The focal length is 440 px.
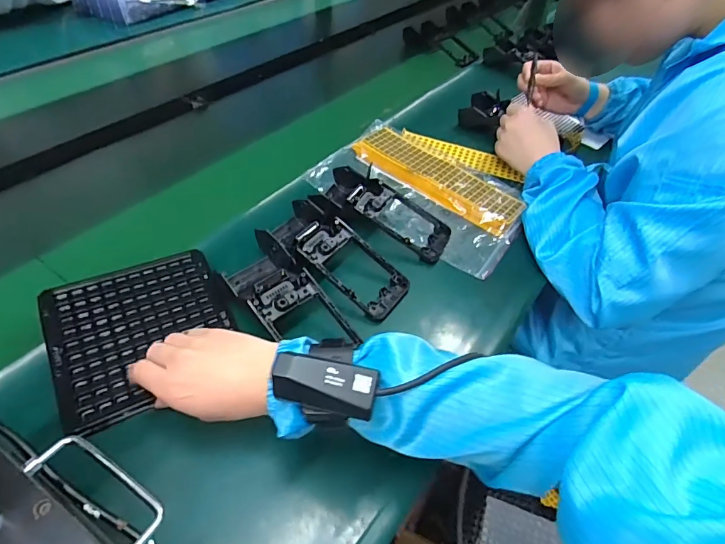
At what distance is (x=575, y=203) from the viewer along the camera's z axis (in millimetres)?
569

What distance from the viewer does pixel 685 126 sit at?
0.444m

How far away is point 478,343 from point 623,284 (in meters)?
0.177

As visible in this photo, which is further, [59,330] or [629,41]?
[629,41]

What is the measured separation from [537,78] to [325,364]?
675 millimetres

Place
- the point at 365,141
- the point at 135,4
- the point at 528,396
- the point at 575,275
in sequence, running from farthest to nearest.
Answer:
the point at 135,4 > the point at 365,141 > the point at 575,275 > the point at 528,396

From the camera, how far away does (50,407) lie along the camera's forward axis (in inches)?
15.27

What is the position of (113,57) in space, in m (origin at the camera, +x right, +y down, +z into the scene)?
(-0.595, -0.512, 1.051)

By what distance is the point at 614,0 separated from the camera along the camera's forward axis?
52.8 centimetres

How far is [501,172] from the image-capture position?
2.293 ft

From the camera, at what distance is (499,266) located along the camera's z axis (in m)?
0.550

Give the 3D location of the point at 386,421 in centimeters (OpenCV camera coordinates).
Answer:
(1.7, 10.6, 31.8)

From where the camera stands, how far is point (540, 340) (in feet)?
2.506

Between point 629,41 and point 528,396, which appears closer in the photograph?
point 528,396

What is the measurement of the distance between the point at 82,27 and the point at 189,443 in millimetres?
1239

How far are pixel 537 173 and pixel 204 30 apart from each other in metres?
1.019

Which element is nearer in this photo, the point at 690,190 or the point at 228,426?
the point at 228,426

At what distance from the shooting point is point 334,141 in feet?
2.513

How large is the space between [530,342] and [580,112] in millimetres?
409

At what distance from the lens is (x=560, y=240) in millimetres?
550

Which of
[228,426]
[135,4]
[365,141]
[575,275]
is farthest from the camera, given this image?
[135,4]

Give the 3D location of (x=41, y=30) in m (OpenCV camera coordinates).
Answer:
(-0.804, -0.604, 1.099)

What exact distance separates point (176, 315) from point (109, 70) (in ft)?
2.926
